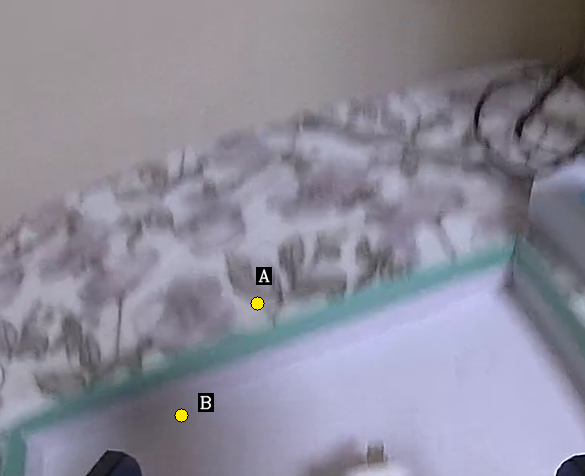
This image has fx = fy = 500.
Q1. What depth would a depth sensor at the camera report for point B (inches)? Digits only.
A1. 9.3

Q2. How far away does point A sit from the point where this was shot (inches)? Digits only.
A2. 11.1

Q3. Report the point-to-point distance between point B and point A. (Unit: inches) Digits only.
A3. 3.1

